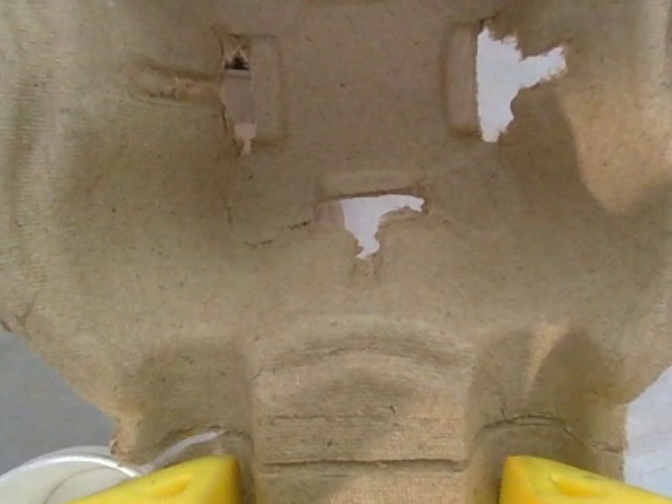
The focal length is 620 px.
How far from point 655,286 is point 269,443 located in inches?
1.97

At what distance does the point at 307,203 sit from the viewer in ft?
0.313

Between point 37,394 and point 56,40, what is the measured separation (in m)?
0.354

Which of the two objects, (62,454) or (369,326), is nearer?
(369,326)

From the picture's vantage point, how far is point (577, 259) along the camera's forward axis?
0.259 ft

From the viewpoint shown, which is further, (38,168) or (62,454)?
(62,454)

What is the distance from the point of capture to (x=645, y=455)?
45.8cm

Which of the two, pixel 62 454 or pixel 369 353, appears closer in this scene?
pixel 369 353

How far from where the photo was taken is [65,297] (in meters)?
0.079

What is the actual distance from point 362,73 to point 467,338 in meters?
0.040

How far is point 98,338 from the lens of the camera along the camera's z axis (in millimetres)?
81

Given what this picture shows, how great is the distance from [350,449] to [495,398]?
2.0cm

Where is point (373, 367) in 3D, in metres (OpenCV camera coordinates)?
(0.005, 0.014, 0.075)

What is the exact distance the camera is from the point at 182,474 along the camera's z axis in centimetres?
8.3

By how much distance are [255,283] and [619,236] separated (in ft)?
0.161

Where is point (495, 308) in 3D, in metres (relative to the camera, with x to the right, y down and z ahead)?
(0.020, 0.007, 0.078)

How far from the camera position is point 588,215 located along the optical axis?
0.079 meters

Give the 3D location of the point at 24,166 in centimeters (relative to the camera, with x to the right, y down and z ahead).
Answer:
(-3.7, -1.0, 7.5)

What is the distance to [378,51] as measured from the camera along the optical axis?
0.087 m

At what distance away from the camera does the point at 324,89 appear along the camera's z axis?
3.58 inches

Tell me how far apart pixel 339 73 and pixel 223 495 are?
0.060 metres
